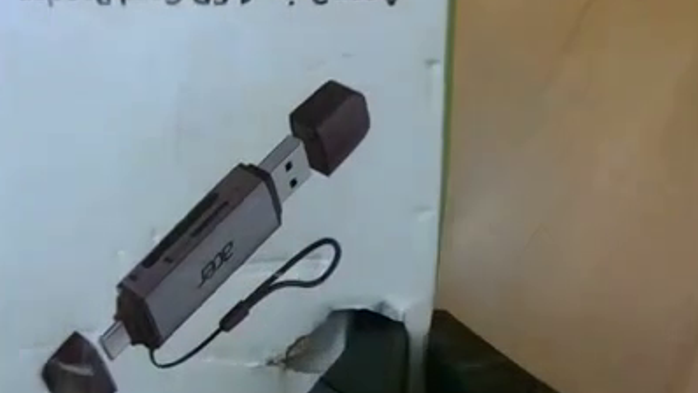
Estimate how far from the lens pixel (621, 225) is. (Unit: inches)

The estimated depth of pixel (621, 225) from the camera is 5.7 inches.

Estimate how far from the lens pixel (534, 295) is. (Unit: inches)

The estimated depth of pixel (534, 295) from the camera is 5.6 inches.

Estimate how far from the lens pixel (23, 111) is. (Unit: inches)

The estimated depth of pixel (23, 111) from the camera is 4.1 inches.

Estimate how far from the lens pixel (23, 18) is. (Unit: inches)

The estimated depth of pixel (23, 18) from the camera is 4.2 inches.

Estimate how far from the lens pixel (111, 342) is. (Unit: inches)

The estimated depth of pixel (111, 342) from the camera is 4.0 inches.

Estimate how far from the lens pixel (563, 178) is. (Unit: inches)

The estimated depth of pixel (563, 178) from the camera is 5.7 inches.

